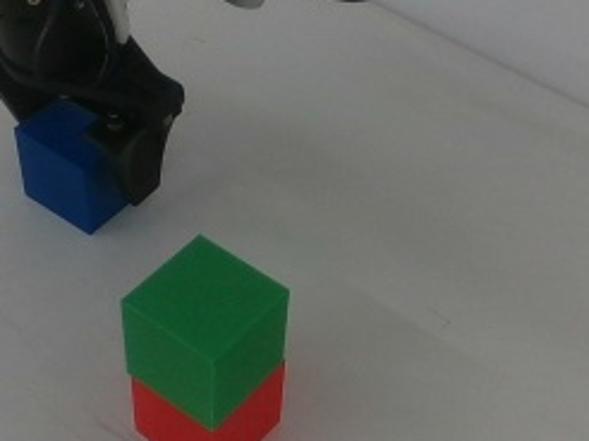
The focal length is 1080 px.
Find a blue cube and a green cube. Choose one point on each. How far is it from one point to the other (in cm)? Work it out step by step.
Blue cube: pixel (63, 166), depth ≈ 57.6 cm
Green cube: pixel (202, 315), depth ≈ 44.4 cm
Offset in the image plane ≈ 10.9 cm
Depth offset = 57.6 − 44.4 = 13.2 cm
Total distance = √(offset in the image plane² + depth offset²) = √(10.9² + 13.2²) = 17.1 cm
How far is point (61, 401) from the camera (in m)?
0.530
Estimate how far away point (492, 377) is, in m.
0.558
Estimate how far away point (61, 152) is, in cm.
57.3
